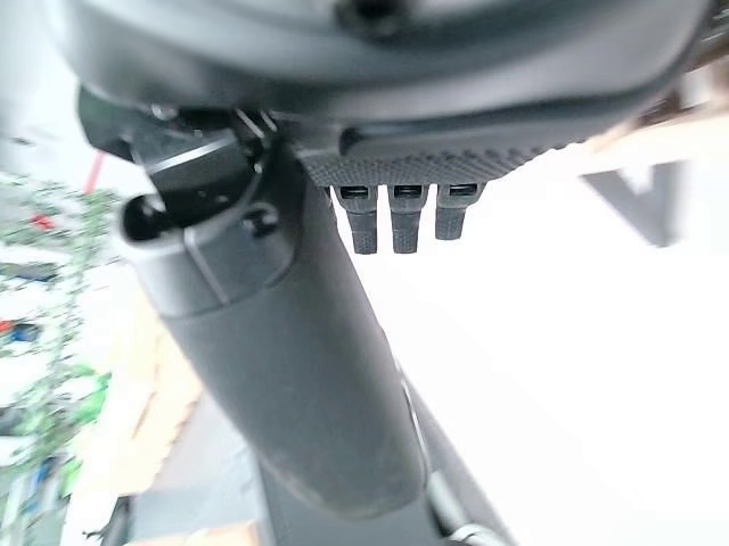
The distance between the lens and point (302, 469) is 8 centimetres.
The Euclidean distance from point (410, 427) to point (215, 363) measures 5 centimetres.
From where the picture was taken, point (383, 431) is about 8 centimetres away.
The camera's distance to point (410, 427) comes out to 9 centimetres.
The depth of point (350, 478) is 8 centimetres.
In this image, the depth of point (335, 218) is roughly 7 centimetres.
Point (215, 363) has a depth from the camera of 6 centimetres.
The actual distance between point (350, 478) and point (335, 218) is close to 6 centimetres.
